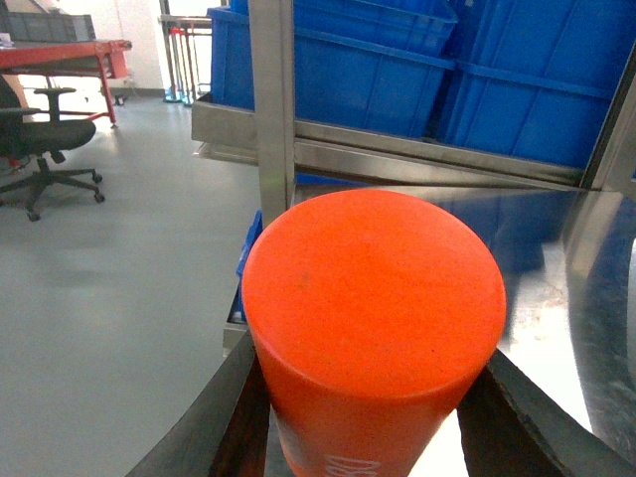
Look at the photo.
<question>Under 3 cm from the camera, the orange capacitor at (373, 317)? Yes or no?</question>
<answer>No.</answer>
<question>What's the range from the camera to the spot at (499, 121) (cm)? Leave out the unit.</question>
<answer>78.0</answer>
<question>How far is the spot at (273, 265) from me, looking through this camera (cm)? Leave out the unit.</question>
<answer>7.1</answer>
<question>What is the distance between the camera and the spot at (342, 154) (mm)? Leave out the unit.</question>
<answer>736</answer>
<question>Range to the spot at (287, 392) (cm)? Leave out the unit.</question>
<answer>6.9</answer>
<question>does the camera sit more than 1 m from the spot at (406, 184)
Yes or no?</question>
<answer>No.</answer>
